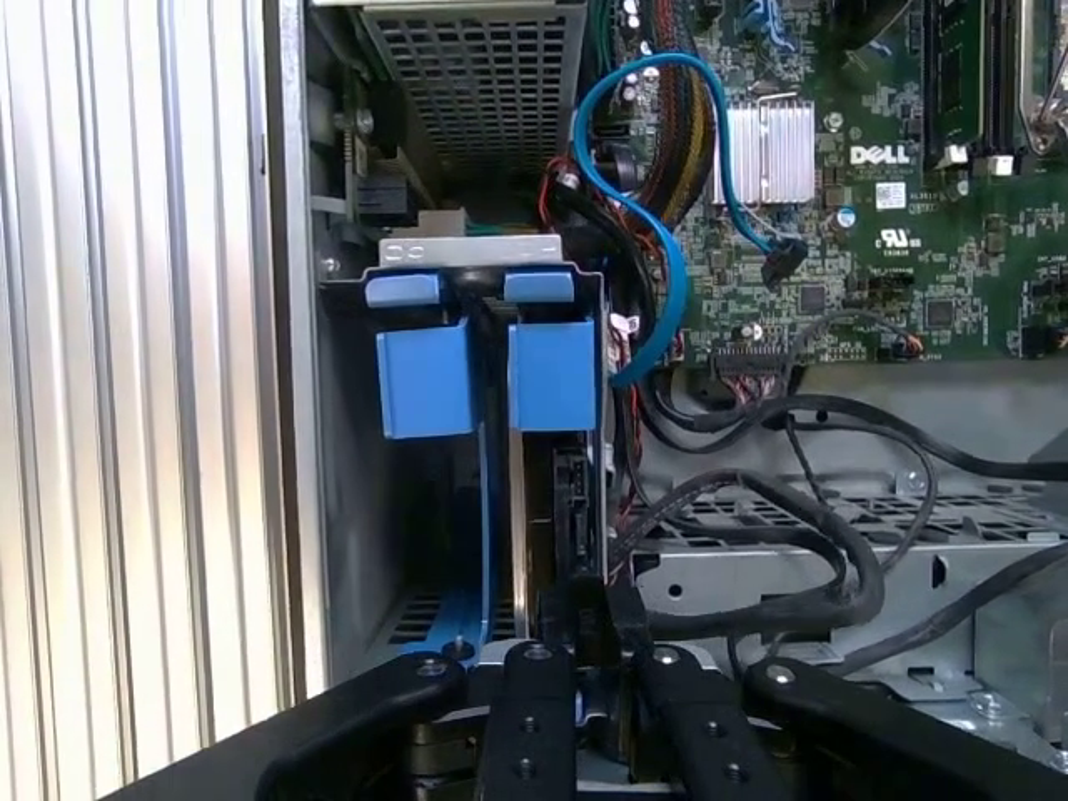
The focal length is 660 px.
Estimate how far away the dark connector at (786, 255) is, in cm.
27.6
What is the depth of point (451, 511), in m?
0.309
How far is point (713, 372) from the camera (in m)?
0.291
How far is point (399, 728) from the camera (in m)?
0.099
